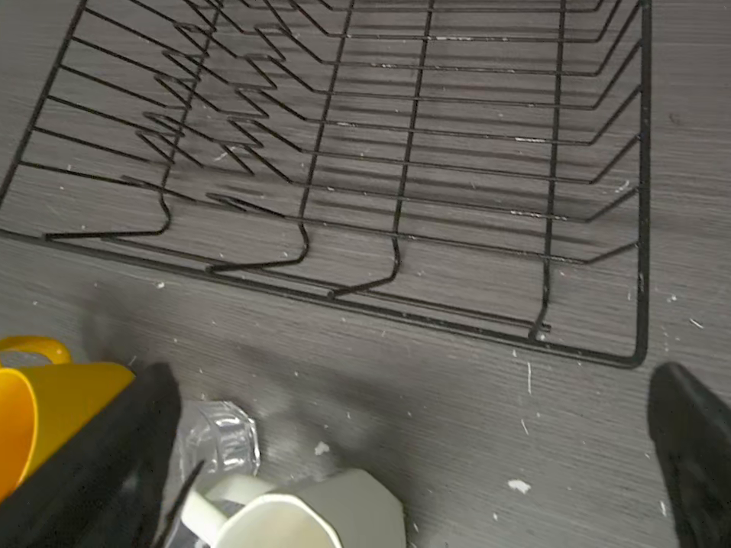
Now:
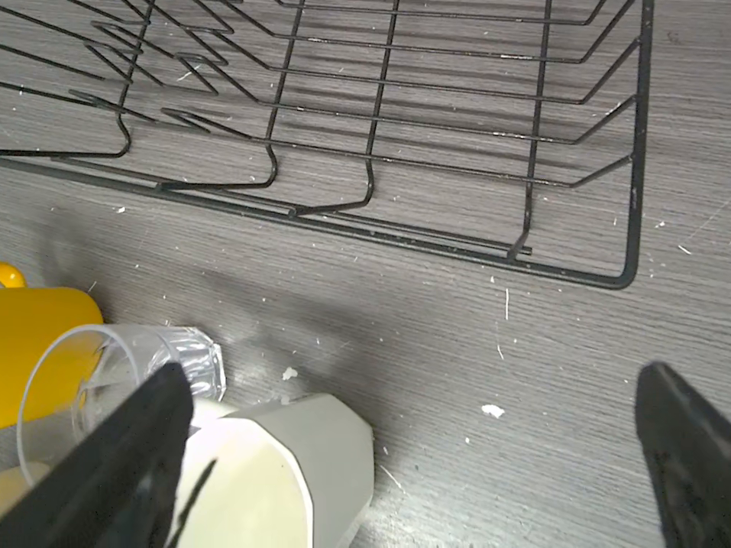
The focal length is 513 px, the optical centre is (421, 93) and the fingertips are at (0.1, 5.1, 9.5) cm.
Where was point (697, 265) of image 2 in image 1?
[709, 339]
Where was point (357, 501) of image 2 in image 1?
out of view
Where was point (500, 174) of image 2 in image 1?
[519, 251]
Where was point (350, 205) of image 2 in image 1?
[379, 282]
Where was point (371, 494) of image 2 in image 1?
out of view
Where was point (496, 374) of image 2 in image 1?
[520, 448]
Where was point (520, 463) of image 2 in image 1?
[547, 540]
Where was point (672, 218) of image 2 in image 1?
[683, 292]
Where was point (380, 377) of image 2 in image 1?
[409, 452]
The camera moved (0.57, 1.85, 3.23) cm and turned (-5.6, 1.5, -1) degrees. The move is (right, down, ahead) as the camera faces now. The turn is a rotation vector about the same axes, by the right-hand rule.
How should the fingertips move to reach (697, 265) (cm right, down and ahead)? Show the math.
Match in image 1: (709, 339)
Lens distortion: small, but non-square pixels can throw off triangulation
Depth by eye ≈ 29.9 cm
Right of the camera ≈ 16.1 cm
Down from the camera ≈ 9.4 cm
Offset = (right, down, depth) − fingertips = (16.1, 9.4, 29.9) − (0.1, 5.1, 9.5) = (16.0, 4.3, 20.4) cm
Between the fingers? no
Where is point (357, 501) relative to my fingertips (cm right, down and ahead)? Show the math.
Match in image 1: out of view, so can't triangulate
Depth by eye ≈ 26.4 cm
Right of the camera ≈ -3.2 cm
Down from the camera ≈ 19.6 cm
Offset = (right, down, depth) − fingertips = (-3.2, 19.6, 26.4) − (0.1, 5.1, 9.5) = (-3.3, 14.5, 16.9) cm
Between the fingers? no
